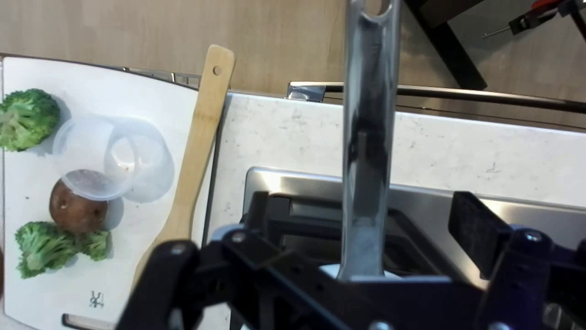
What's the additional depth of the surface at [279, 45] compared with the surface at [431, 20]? about 0.162 meters
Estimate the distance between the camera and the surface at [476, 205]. about 0.139 meters
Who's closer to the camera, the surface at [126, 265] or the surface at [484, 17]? the surface at [126, 265]
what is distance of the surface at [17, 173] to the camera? about 0.348 meters
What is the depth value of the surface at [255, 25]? about 1.187 meters
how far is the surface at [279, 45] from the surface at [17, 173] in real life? about 0.983 meters
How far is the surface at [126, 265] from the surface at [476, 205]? about 0.354 meters
